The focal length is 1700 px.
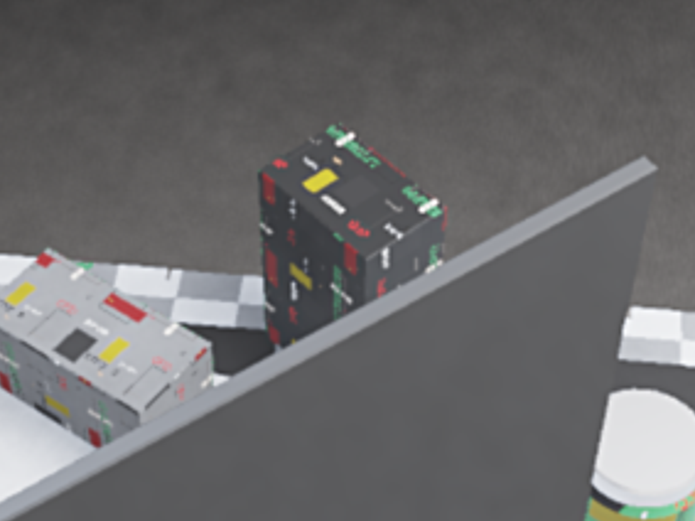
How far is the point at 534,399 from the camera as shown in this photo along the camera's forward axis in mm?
693

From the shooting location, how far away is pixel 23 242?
7.545ft

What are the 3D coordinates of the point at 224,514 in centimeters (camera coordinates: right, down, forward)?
(-4.3, 9.0, 60.2)

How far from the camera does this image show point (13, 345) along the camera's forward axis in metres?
1.051

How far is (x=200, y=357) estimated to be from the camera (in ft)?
3.401

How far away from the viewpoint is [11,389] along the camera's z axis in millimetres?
1095

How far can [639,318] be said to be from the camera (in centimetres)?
115.2

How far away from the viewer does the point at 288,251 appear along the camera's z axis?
1.046m

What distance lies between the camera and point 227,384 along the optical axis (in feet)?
1.841

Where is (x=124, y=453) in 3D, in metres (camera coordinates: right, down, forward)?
(-0.071, 0.061, 0.542)

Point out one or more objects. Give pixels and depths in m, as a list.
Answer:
- box [89,352]: 1.033 m
- jar [644,487]: 0.943 m
